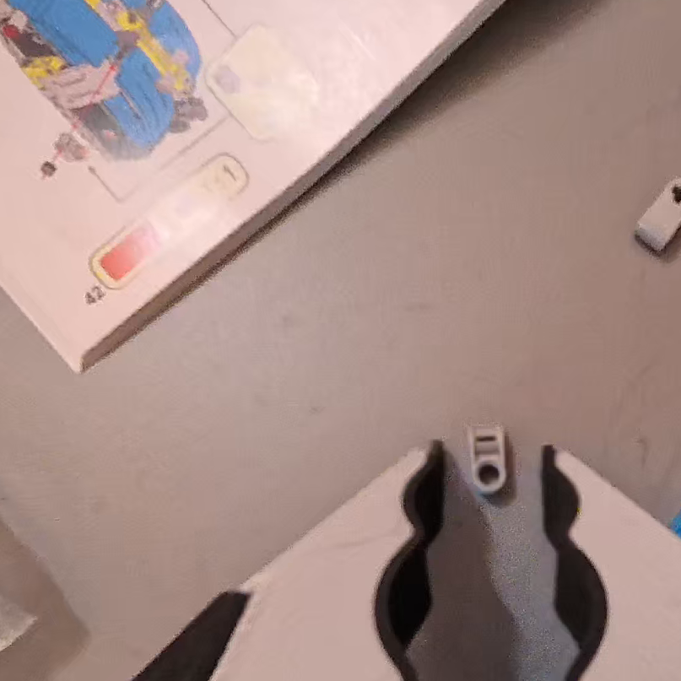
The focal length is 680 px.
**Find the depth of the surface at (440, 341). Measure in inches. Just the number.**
6.4

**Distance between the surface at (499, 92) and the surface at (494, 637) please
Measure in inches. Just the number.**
5.1

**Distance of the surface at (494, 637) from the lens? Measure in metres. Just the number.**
0.139

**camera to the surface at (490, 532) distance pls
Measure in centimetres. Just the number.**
14.6

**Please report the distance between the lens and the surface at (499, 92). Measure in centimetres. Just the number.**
17.8

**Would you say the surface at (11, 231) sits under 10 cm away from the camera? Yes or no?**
no

